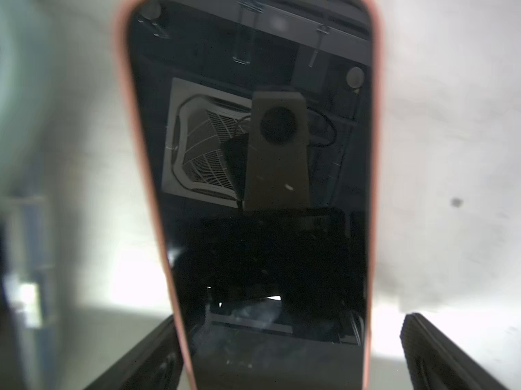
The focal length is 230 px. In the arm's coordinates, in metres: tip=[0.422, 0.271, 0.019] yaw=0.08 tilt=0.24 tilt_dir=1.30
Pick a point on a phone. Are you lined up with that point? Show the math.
Phone: pixel (251, 81)
Where the gripper would land: (290, 320)
Offset right in the picture ≈ -0.014 m
Offset up in the picture ≈ 0.087 m
Picture right, in the arm's axes = (cos(yaw), sin(yaw)) = (cos(0.08), sin(0.08)) = (0.997, 0.080)
Picture up, in the arm's axes = (-sin(yaw), cos(yaw)) = (-0.080, 0.997)
Move = offset right · picture right + offset up · picture up = -0.014 · (0.997, 0.080) + 0.087 · (-0.080, 0.997) = (-0.021, 0.086) m
Goal = tip + move = (0.422, 0.271) + (-0.021, 0.086) = (0.401, 0.357) m
Length of the move = √((-0.021)² + 0.086²) = 0.089 m
Lined up (within 0.02 m)? 0.089 ≥ 0.02, so no
